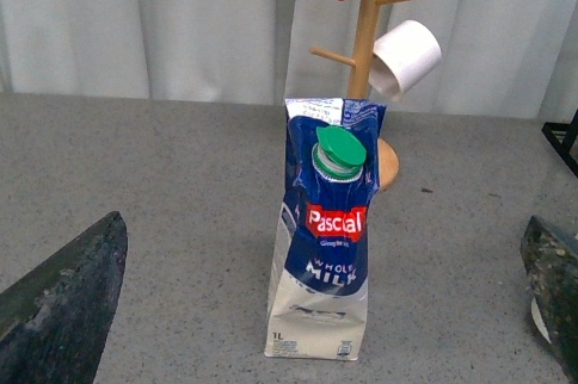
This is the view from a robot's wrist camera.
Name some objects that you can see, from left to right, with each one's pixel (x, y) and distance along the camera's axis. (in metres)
1. blue and white milk carton: [318, 303]; 0.315 m
2. white mug: [403, 56]; 0.510 m

